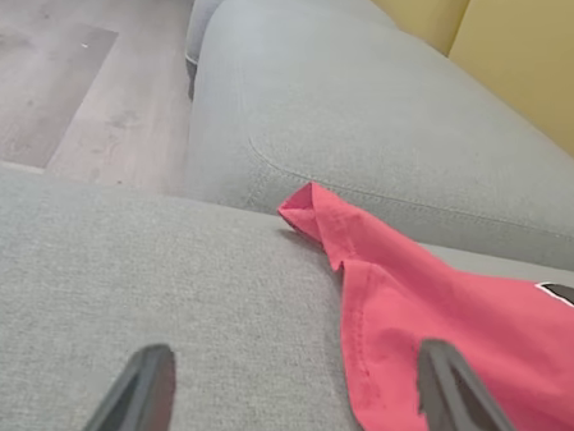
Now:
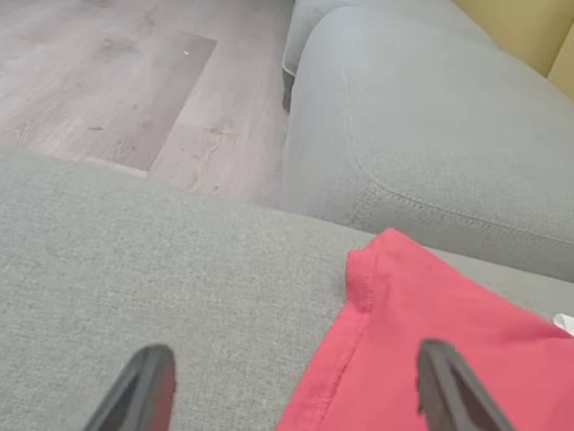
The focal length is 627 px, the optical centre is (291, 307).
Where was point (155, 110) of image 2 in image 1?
[52, 106]
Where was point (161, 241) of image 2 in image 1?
[11, 229]
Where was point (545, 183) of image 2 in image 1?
[442, 155]
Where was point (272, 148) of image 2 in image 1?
[179, 140]
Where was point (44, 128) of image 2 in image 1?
out of view
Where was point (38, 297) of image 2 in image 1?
out of view
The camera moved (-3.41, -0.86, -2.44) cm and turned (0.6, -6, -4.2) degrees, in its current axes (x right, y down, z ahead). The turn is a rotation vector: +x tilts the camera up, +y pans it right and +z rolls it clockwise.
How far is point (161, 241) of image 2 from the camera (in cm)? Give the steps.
In image 1: (11, 229)
Lens distortion: small
Without the rotation = (11, 229) rotated by (-0.6, 6, 4.2) degrees = (93, 221)
Shift in x = 93 - 161 = -68 px
Pixels from centre = 93 - 291 = -198 px
Depth = (focal length * move right - pixels from centre * move ahead) / shift = (627 * (-3.41) - (-198) * (-2.44)) / (-68) = (-2138.07 - 483.12) / (-68) = -2621.19 / (-68) = 38.5 cm
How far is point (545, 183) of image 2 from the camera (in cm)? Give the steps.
In image 1: (442, 155)
Lens distortion: small
Without the rotation = (442, 155) rotated by (-0.6, 6, 4.2) degrees = (524, 171)
Shift in x = 524 - 545 = -21 px
Pixels from centre = 524 - 291 = 233 px
Depth = (focal length * move right - pixels from centre * move ahead) / shift = (627 * (-3.41) - 233 * (-2.44)) / (-21) = (-2138.07 - (-568.52)) / (-21) = -1569.55 / (-21) = 74.7 cm
